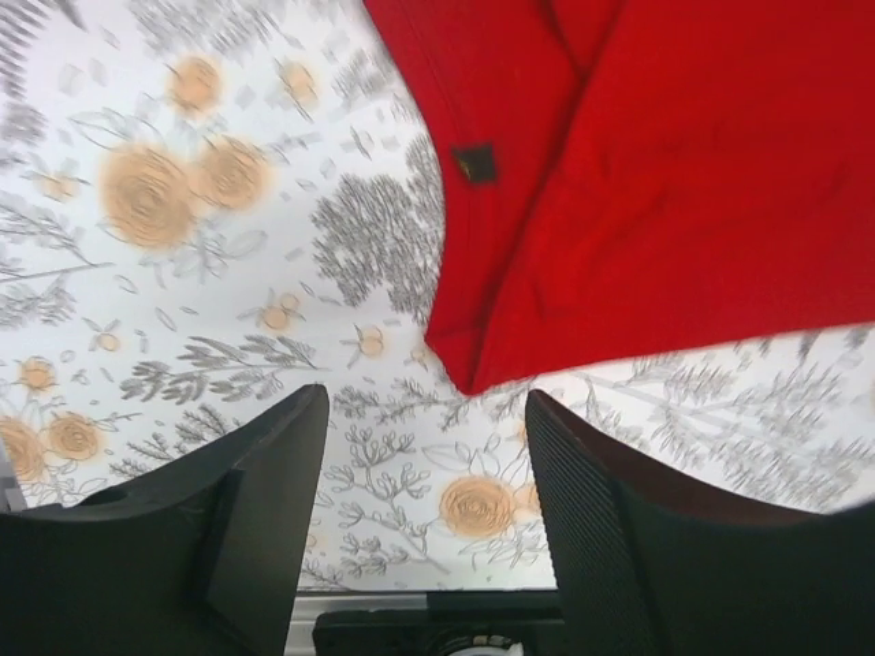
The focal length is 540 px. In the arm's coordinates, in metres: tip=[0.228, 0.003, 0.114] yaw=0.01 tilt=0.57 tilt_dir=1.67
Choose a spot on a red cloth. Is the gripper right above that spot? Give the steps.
Red cloth: pixel (678, 204)
Spot straight below the gripper: (437, 304)
Error right in the image ~ 0.100 m
Error up in the image ~ 0.047 m
Image right, in the arm's axes = (cos(yaw), sin(yaw)) = (cos(0.01), sin(0.01)) = (1.000, 0.010)
Image up, in the arm's axes = (-sin(yaw), cos(yaw)) = (-0.010, 1.000)
Move = error right * image right + error up * image up = 0.100 * (1.000, 0.010) + 0.047 * (-0.010, 1.000) = (0.100, 0.048) m
Target = tip + move = (0.228, 0.003) + (0.100, 0.048) = (0.328, 0.051) m
Distance to move = sqrt(0.100**2 + 0.048**2) = 0.111 m
Lined up (within 0.02 m)? 0.111 >= 0.02, so no
